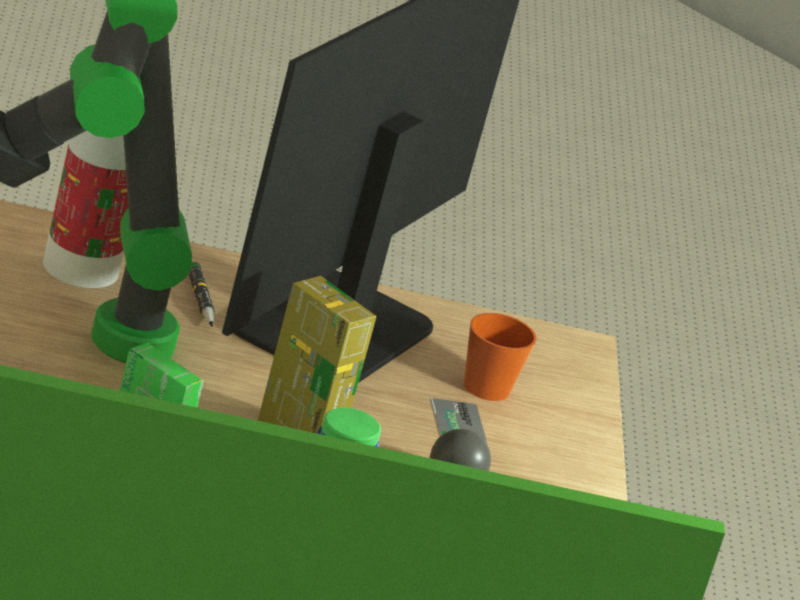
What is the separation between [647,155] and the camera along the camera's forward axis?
255.03 inches

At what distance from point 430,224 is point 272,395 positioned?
2348 millimetres

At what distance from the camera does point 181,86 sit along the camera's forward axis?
20.527 ft

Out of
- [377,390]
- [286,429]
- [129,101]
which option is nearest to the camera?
[286,429]

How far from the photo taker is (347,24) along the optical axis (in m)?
6.666

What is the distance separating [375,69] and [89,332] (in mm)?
439

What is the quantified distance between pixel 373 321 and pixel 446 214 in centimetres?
246.0

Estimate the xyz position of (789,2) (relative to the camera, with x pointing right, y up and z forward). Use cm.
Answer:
(79.5, 60.7, 698.5)

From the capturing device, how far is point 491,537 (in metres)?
3.273

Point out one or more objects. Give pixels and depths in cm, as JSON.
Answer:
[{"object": "box", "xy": [316, 356], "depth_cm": 363.1}, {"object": "marker", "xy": [201, 292], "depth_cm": 390.9}]

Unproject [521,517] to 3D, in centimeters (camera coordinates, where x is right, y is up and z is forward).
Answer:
(11.6, -20.7, 326.1)

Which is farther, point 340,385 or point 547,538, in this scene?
point 340,385

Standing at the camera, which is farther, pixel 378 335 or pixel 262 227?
pixel 378 335

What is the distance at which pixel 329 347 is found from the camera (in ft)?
11.859

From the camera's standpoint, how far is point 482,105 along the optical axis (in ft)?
13.239

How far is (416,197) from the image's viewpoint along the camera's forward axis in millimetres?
3980

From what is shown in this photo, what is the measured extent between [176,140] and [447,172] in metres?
2.088

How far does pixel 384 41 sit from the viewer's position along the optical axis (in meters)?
3.694
